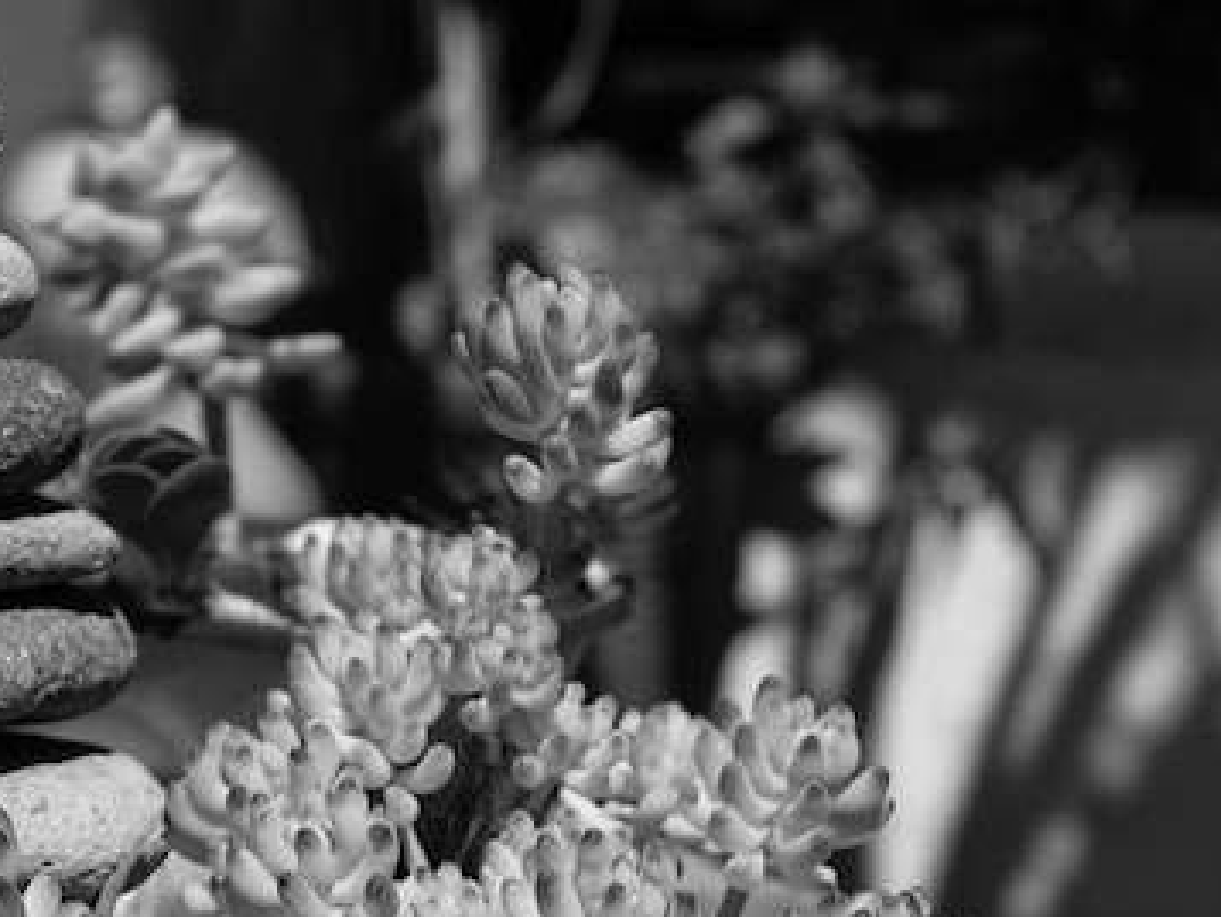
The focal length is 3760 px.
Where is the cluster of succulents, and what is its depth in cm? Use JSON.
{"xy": [589, 911], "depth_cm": 51.4}
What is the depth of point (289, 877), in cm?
52.0
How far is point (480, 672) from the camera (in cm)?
55.5
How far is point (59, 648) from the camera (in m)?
0.579
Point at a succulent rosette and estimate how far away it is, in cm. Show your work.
Position in the image: (172, 272)
Edge pixels: (107, 138), (237, 395)
Apparent size = √((237 - 107)² + (395 - 138)²) = 288 px
Real size ≈ 5.2 cm
Depth = focal length × real size / apparent size = 3760 × 5.2 / 288 = 67.9 cm
